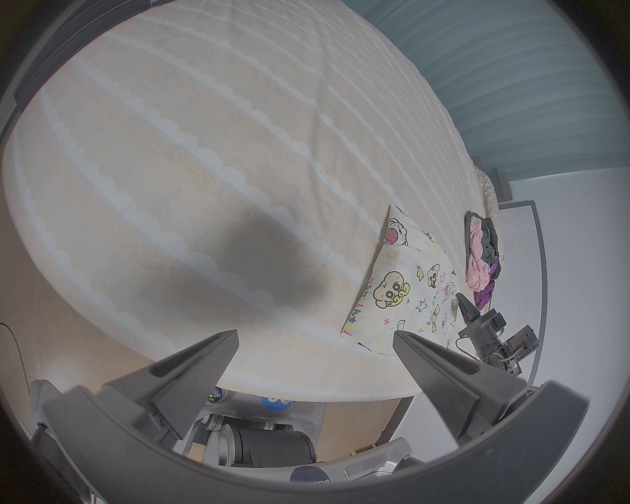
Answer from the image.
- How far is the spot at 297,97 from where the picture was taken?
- 0.174m.
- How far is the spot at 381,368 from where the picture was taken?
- 0.227m.
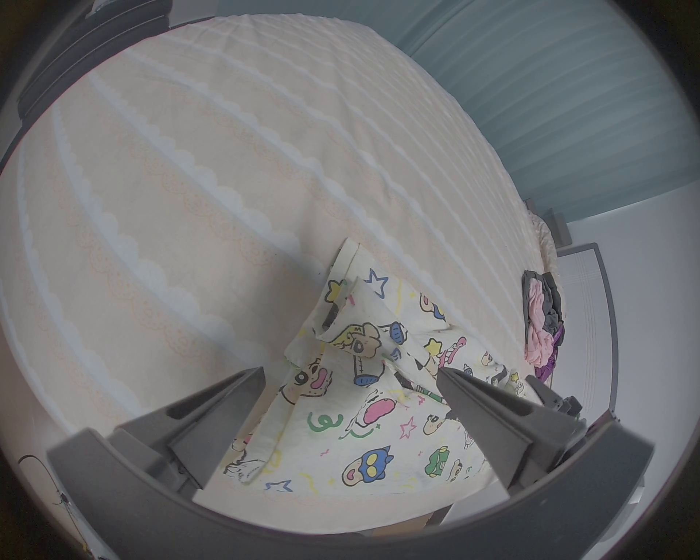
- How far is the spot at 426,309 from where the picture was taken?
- 0.180m.
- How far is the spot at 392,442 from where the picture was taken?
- 0.137m.
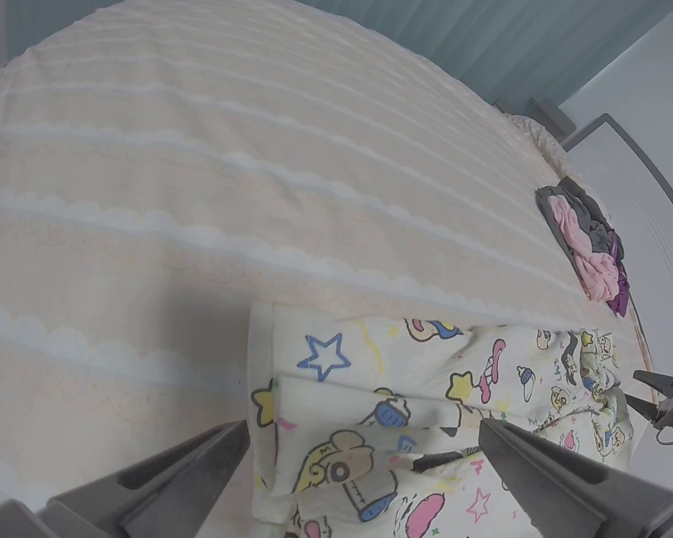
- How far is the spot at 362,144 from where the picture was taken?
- 0.262m.
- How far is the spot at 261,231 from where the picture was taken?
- 0.161m.
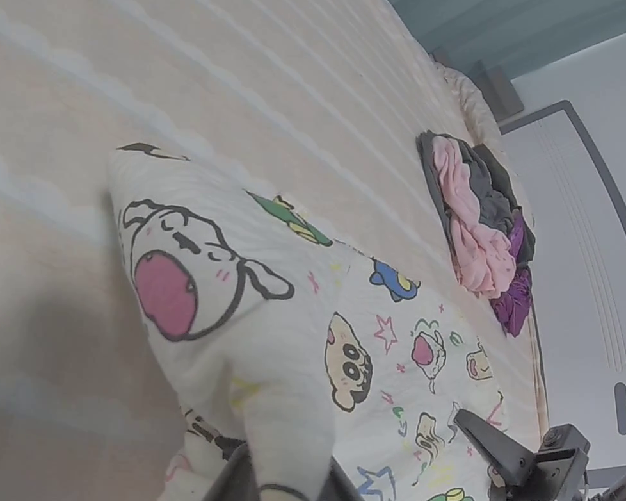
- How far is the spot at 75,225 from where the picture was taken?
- 0.121m.
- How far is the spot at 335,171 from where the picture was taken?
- 0.300m.
